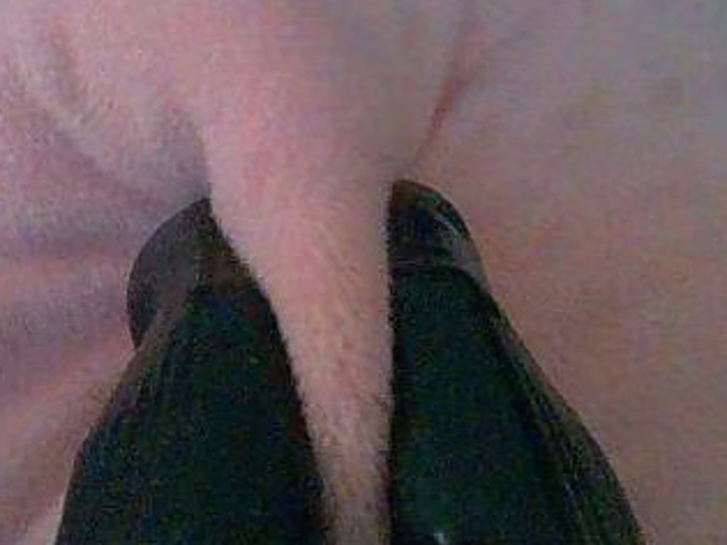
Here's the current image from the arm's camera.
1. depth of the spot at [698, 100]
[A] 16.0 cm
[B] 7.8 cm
[A] 16.0 cm
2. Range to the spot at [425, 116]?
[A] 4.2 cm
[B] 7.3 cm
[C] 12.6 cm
[C] 12.6 cm
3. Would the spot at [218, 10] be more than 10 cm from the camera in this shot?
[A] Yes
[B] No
[B] No
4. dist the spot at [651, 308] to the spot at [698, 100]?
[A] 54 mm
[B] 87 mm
[A] 54 mm
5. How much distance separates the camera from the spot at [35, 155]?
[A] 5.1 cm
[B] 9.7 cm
[B] 9.7 cm
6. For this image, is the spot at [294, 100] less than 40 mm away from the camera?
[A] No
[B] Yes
[A] No
